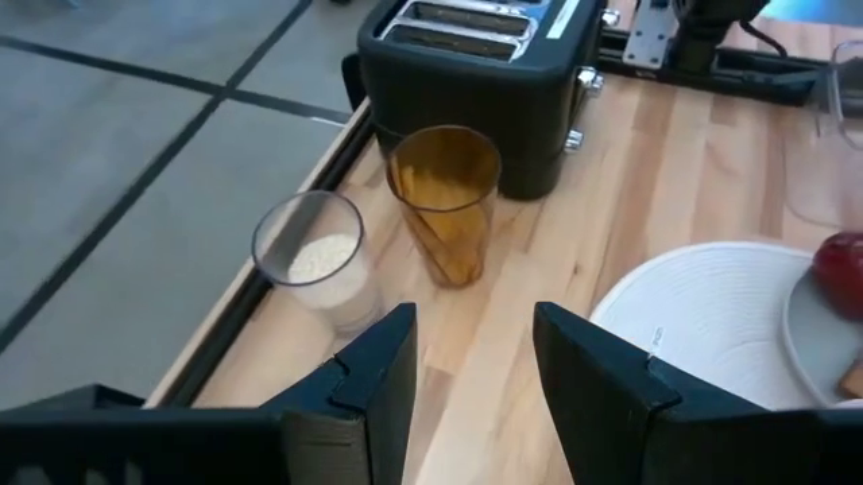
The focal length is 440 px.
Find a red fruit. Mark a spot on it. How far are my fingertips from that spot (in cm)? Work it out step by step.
Where the fingertips would meet: pixel (476, 323), depth ≈ 11.0 cm
Red fruit: pixel (838, 263), depth ≈ 38.0 cm
Ahead = object depth - fingertip depth = 38.0 - 11.0 = 27.0 cm
Right of the fingertips ≈ 34.5 cm
Down from the fingertips ≈ -0.4 cm
Straight-line distance = sqrt(ahead^2 + right^2 + down^2) = sqrt(27.0^2 + 34.5^2 + (-0.4)^2) = 43.8 cm
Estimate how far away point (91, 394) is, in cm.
71.6
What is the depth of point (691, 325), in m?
0.425
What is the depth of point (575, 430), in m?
0.082
